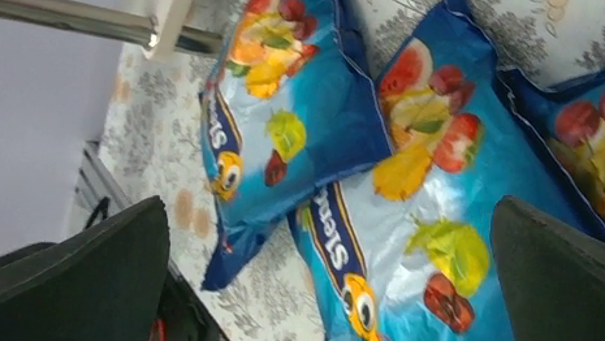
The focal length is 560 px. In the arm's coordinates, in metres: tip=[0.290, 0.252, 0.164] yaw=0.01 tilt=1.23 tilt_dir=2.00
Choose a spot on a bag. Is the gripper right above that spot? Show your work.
Bag: pixel (293, 134)
Where the gripper would land: (601, 215)
Error right in the picture ≈ -0.164 m
Error up in the picture ≈ 0.054 m
Picture right, in the arm's axes = (cos(yaw), sin(yaw)) = (cos(0.01), sin(0.01)) = (1.000, 0.010)
Picture up, in the arm's axes = (-sin(yaw), cos(yaw)) = (-0.010, 1.000)
Move = error right * picture right + error up * picture up = -0.164 * (1.000, 0.010) + 0.054 * (-0.010, 1.000) = (-0.165, 0.052) m
Goal = tip + move = (0.290, 0.252) + (-0.165, 0.052) = (0.125, 0.304) m
Length of the move = sqrt((-0.165)^2 + 0.052^2) = 0.173 m
Lined up (within 0.02 m)? 0.173 >= 0.02, so no
